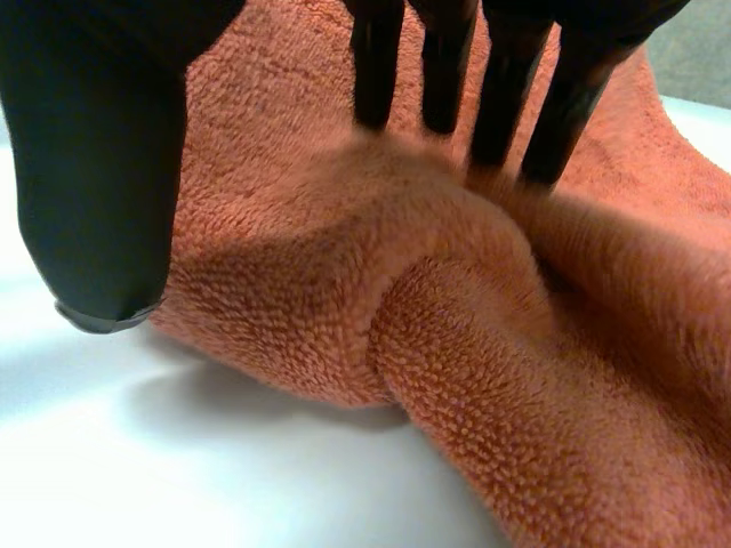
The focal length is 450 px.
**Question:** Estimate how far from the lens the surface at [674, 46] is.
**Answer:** I'd say 683 mm.

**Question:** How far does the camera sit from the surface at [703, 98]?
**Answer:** Roughly 662 mm.

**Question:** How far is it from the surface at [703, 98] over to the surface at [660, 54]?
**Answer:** About 99 mm apart.

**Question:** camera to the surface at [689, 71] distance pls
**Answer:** Around 673 mm.

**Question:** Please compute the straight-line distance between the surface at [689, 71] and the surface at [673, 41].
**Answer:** Close to 54 mm.

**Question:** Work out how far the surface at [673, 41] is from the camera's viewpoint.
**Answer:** Its depth is about 683 mm.

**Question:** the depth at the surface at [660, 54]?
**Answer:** Around 698 mm.

